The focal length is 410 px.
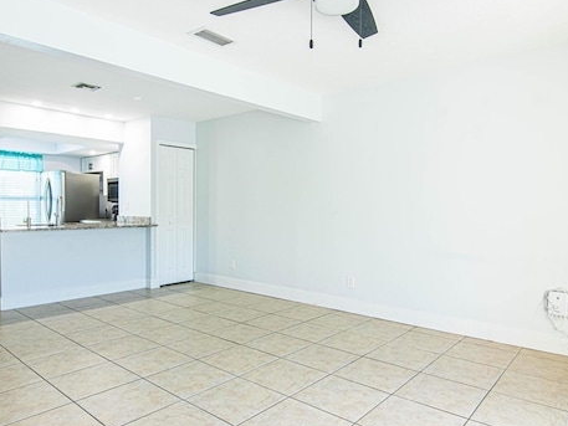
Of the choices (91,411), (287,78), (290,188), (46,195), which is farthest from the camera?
(46,195)

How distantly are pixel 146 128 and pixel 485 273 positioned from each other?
15.7 ft

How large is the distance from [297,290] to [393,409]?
281cm

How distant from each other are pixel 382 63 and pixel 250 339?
2819 millimetres

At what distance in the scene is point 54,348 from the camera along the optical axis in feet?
11.3

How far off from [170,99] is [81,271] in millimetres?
2524

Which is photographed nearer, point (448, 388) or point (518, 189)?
point (448, 388)

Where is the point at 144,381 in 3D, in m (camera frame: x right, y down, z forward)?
(-0.97, 1.18, 2.83)

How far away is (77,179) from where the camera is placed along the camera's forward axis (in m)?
7.23

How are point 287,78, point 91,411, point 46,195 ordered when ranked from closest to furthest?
point 91,411
point 287,78
point 46,195

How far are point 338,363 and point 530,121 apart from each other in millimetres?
2624

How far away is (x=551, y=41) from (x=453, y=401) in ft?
9.47

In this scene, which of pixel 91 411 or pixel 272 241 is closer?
pixel 91 411

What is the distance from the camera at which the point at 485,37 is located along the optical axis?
3270 mm

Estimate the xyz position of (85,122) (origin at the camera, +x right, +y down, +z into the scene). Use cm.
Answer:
(-286, -130, 588)

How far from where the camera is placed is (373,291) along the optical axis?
15.0 feet

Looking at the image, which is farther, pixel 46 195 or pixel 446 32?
pixel 46 195

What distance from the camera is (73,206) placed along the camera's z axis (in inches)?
281

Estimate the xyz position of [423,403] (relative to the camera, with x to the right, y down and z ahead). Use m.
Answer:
(0.88, 1.20, 2.60)

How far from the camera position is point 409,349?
140 inches

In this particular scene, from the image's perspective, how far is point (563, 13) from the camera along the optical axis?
2.85m

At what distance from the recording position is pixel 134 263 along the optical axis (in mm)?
5927

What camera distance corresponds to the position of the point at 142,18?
9.64 ft
